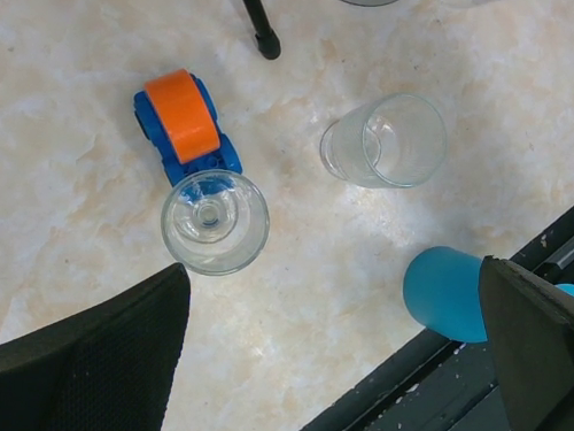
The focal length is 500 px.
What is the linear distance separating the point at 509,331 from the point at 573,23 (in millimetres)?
515

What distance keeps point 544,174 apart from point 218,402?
15.71 inches

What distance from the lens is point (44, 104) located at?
399mm

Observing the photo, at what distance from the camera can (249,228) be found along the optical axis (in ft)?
1.078

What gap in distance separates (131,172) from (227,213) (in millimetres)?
124

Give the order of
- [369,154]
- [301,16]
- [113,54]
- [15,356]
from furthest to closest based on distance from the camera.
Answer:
[301,16] → [113,54] → [369,154] → [15,356]

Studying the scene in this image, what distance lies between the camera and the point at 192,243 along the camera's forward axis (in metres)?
0.323

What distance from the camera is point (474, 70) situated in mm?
477

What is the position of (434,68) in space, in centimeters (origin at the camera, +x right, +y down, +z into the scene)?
(14.4, -14.3, 46.8)

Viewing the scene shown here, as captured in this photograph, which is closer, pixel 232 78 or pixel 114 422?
pixel 114 422

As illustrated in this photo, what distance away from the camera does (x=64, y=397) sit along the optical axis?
0.274 ft

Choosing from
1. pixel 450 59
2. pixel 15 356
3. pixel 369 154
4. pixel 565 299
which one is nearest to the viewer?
pixel 15 356

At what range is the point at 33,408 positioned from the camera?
7.6 cm

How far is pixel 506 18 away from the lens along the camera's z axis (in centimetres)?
48.1

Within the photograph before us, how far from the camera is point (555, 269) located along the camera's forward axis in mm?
509

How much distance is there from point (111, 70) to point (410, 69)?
10.34 inches

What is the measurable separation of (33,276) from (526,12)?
51.9cm

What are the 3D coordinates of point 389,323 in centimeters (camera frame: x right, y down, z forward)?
(10.1, 10.5, 47.7)

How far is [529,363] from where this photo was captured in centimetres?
10.6

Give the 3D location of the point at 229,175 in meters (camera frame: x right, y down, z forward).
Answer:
(-0.038, -0.027, 0.342)

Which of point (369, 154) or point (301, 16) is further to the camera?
point (301, 16)

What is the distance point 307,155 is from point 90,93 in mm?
182

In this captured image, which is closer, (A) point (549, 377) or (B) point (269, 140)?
(A) point (549, 377)
